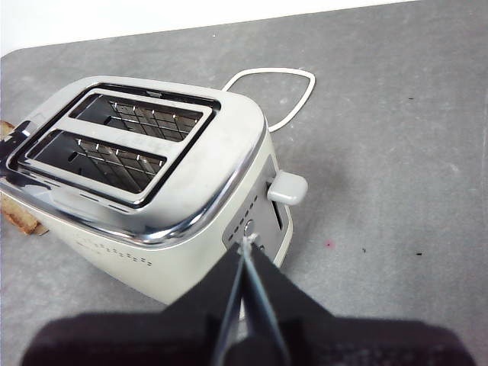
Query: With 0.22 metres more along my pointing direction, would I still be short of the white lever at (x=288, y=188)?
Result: No
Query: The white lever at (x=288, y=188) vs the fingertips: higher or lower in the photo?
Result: Higher
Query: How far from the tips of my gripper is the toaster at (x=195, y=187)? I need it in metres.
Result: 0.106 metres
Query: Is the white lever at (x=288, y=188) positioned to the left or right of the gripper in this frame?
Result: Right
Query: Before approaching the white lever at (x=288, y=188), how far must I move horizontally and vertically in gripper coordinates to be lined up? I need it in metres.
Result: Right: 0.031 metres; down: 0.030 metres
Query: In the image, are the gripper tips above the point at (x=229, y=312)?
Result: Yes
